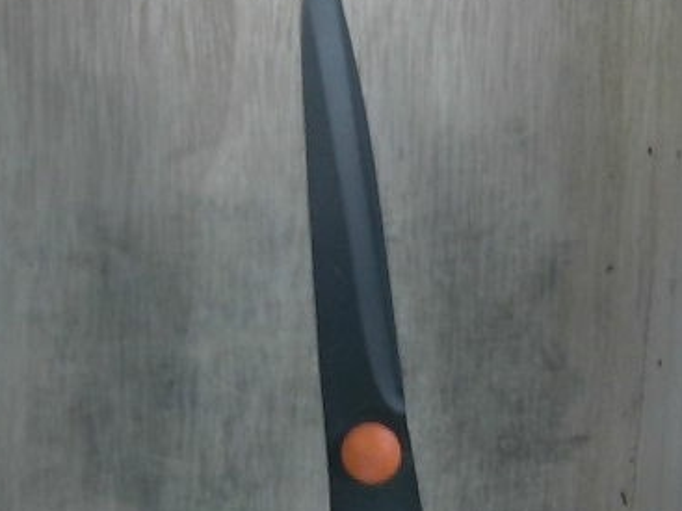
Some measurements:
**Point (x=547, y=407) and point (x=116, y=303): distance, in millimeters?**
104

**Point to the orange pivot, then give the depth in millimeters. Answer "missing" if you can't see it.**
(x=368, y=454), 141 mm

**Find the distance between point (x=121, y=445) and the camera. (in millimeters)**
185

